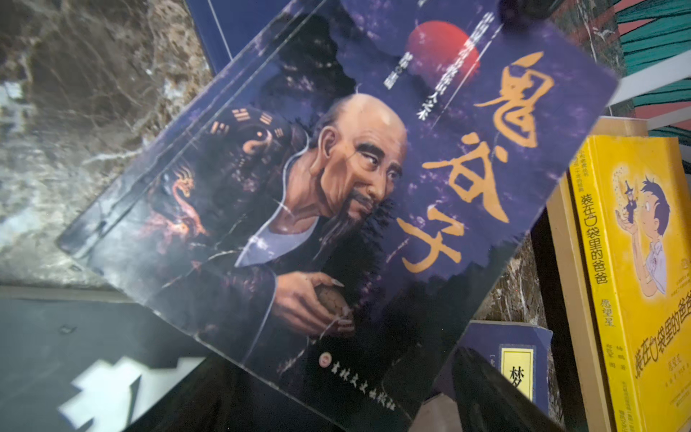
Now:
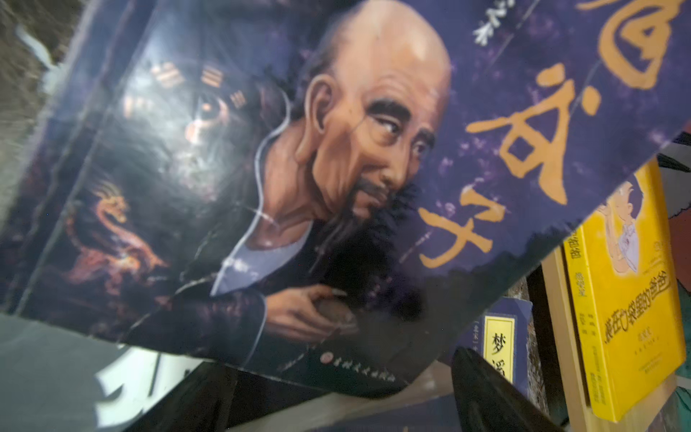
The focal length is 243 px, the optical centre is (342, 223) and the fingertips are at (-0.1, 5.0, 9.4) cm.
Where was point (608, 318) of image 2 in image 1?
[638, 348]
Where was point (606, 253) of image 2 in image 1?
[634, 277]
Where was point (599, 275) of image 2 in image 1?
[628, 302]
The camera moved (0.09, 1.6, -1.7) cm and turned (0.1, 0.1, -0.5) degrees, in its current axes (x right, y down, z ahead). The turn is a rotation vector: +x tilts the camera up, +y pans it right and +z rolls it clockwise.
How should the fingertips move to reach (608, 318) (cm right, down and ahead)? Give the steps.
In image 1: (638, 348)
Lens distortion: small
Without the rotation = (638, 348) rotated by (-0.1, -0.1, 0.5) degrees = (636, 351)
Parallax in y = 351 - 318 = 33 px
Pixels from centre = 351 - 223 = 128 px
Depth = (focal length * move down - pixels from centre * move ahead) / parallax = (243 * 1.6 - 128 * (-1.7)) / 33 = (388.8 - (-217.6)) / 33 = 606.4 / 33 = 18.4 cm
Right of the camera ~ 20.3 cm
Down from the camera ~ 6.6 cm
From the fingertips = (right, down, depth) - fingertips = (20.3, 6.6, 18.4) - (-0.1, 5.0, 9.4) = (20.4, 1.6, 9.0) cm
Would the fingertips close on that exact spot? no
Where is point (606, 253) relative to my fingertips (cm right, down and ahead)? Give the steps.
In image 1: (634, 277)
Lens distortion: small
Without the rotation = (634, 277) rotated by (-0.1, -0.1, 0.5) degrees = (633, 280)
Parallax in x = 633 - 606 = 27 px
Pixels from centre = 633 - 342 = 291 px
Depth = (focal length * move right - pixels from centre * move ahead) / parallax = (243 * 0.09 - 291 * (-1.7)) / 27 = (21.87 - (-494.7)) / 27 = 516.57 / 27 = 19.1 cm
Right of the camera ~ 20.8 cm
Down from the camera ~ 2.2 cm
From the fingertips = (right, down, depth) - fingertips = (20.8, 2.2, 19.1) - (-0.1, 5.0, 9.4) = (20.9, -2.8, 9.7) cm
Would the fingertips close on that exact spot? no
